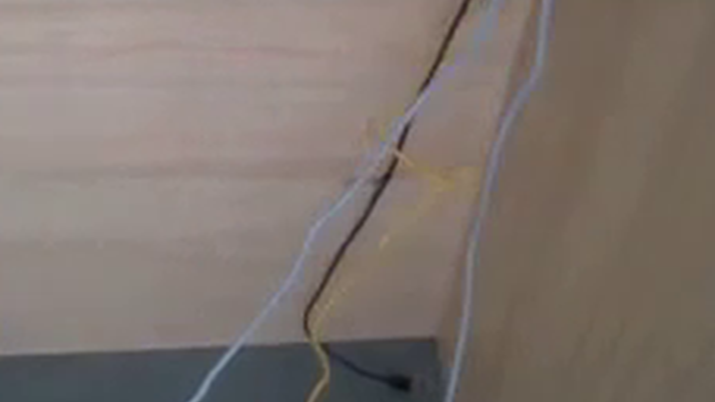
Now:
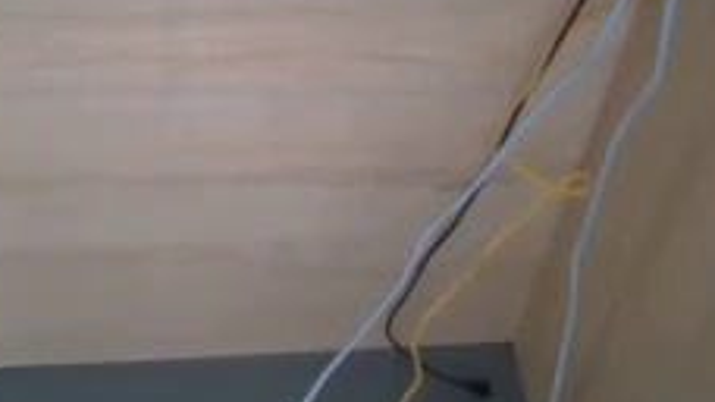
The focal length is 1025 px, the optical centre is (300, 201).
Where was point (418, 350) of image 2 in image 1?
[323, 345]
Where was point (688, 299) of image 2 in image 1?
[567, 293]
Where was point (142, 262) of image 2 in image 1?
[51, 253]
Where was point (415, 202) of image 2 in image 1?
[321, 195]
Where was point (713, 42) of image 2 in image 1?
[586, 33]
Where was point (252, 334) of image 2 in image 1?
[170, 327]
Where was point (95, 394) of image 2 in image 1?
[12, 385]
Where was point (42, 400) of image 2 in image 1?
out of view
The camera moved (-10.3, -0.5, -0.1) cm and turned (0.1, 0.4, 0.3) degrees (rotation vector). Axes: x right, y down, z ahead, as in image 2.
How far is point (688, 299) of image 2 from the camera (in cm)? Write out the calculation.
Same point in image 1: (567, 293)
Lens distortion: small
With the camera's turn undone = (567, 293) rotated by (-0.1, -0.4, -0.3) degrees = (560, 293)
Shift in x = 560 − 688 = -128 px
Pixels from centre = 560 − 300 = 260 px
Depth = (focal length × move right − pixels from centre × move ahead) ÷ shift = (1025 × (-10.3) − 260 × (-0.1)) ÷ (-128) = (-10557.5 − (-26)) ÷ (-128) = -10531.5 ÷ (-128) = 82.3 cm
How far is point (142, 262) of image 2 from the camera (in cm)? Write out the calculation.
Same point in image 1: (51, 253)
Lens distortion: small
With the camera's turn undone = (51, 253) rotated by (-0.1, -0.4, -0.3) degrees = (44, 256)
Shift in x = 44 − 142 = -98 px
Pixels from centre = 44 − 300 = -256 px
Depth = (focal length × move right − pixels from centre × move ahead) ÷ shift = (1025 × (-10.3) − (-256) × (-0.1)) ÷ (-98) = (-10557.5 − 25.6) ÷ (-98) = -10583.1 ÷ (-98) = 108.0 cm
